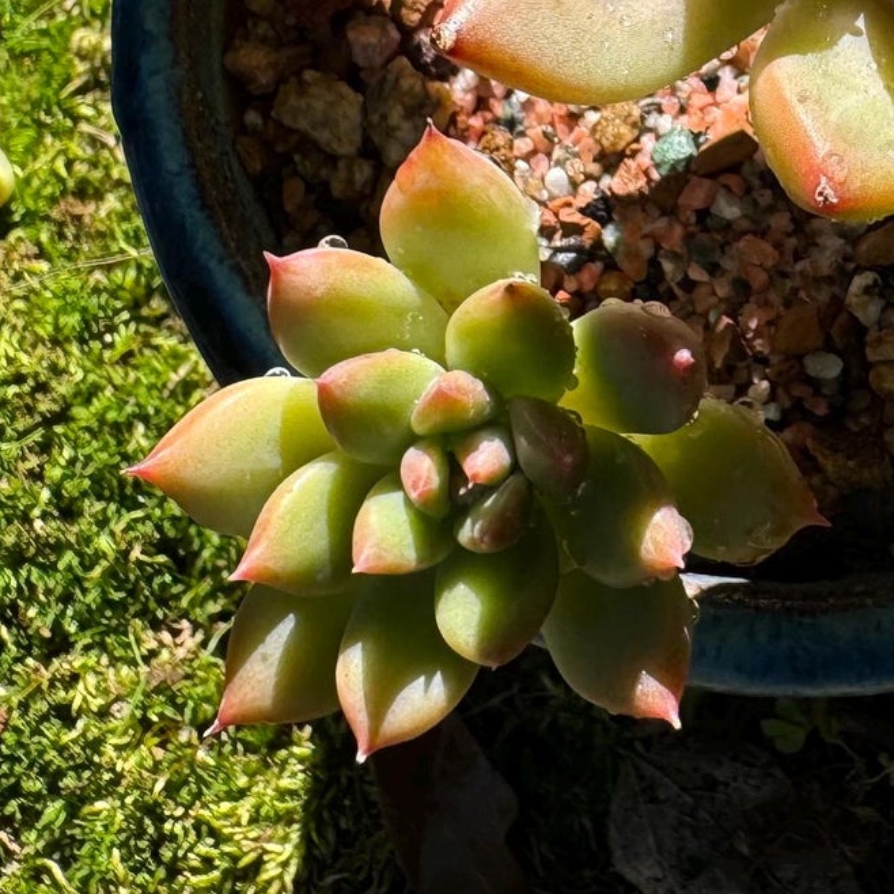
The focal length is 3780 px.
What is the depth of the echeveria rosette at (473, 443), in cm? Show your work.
Edge pixels: (260, 377), (674, 726)
Physical span ≈ 7.3 cm
Span in pixels = √((674 - 260)² + (726 - 377)²) = 541 px
Distance from the camera = focal length × physical span / span in pixels = 3780 × 7.3 / 541 = 51.0 cm
